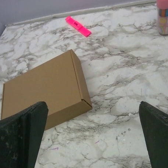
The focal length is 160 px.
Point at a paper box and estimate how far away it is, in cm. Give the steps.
Location: (44, 88)
Opposite edges: (1, 119), (84, 77)
Size in the image = sqrt((84 - 1)^2 + (119 - 77)^2) = 93 px
True size: about 26.7 cm
Depth = focal length * true size / size in the image = 160 * 26.7 / 93 = 45.9 cm
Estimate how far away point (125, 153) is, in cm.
35.4
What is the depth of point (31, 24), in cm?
76.3
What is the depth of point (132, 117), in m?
0.39
